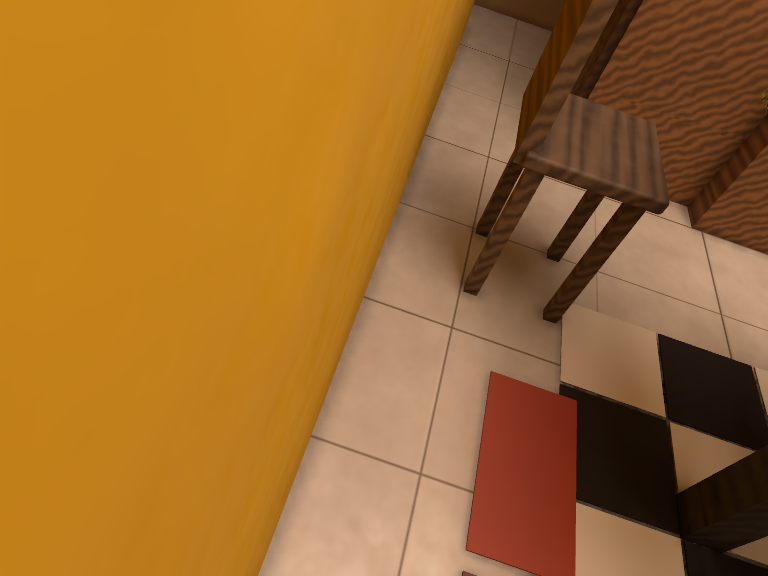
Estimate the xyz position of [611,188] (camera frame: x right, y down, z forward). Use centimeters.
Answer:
(48.9, -21.4, 115.0)

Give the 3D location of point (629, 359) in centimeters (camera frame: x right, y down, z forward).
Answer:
(68.3, 19.9, 148.9)

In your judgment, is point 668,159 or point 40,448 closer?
point 40,448

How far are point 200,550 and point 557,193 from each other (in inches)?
74.03

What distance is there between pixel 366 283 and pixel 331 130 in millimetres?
1067

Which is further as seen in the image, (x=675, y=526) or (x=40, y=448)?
(x=675, y=526)

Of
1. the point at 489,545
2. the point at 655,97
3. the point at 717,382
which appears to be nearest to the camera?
the point at 489,545

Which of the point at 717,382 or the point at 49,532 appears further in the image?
the point at 717,382

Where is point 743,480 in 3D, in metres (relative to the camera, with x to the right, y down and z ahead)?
(0.720, 0.385, 1.071)

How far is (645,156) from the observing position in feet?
4.09

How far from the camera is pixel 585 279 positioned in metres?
1.38

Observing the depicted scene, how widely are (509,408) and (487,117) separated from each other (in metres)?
1.32

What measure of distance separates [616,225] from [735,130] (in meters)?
0.97

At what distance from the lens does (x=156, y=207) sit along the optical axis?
0.10 m

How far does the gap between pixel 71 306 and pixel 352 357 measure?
123.4cm

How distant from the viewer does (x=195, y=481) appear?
0.663ft

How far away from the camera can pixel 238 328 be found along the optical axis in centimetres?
18.6

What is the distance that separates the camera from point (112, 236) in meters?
0.08

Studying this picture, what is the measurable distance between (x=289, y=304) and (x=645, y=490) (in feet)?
4.11

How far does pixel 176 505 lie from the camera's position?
0.610 feet

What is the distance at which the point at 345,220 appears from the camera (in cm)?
39.4

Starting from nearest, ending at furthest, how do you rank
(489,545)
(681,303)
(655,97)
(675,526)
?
(489,545) → (675,526) → (681,303) → (655,97)

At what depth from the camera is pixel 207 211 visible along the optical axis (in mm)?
120
